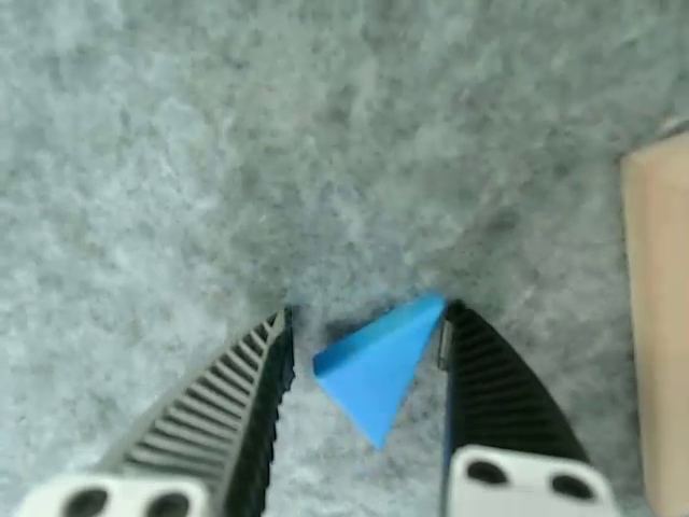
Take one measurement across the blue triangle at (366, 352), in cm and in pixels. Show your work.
Physical size ≈ 2.0 cm
Opposite edges: (339, 340), (414, 373)
Apparent size = √((414 - 339)² + (373 - 340)²) = 82 px
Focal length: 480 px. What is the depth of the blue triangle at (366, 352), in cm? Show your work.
Distance = focal length × physical size / apparent size = 480 × 2.0 / 82 = 11.7 cm
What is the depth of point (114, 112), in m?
0.094
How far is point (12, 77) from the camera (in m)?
0.090
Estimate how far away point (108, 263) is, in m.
0.108
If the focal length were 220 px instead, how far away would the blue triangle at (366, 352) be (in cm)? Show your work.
Distance = focal length × physical size / apparent size = 220 × 2.0 / 82 = 5.4 cm
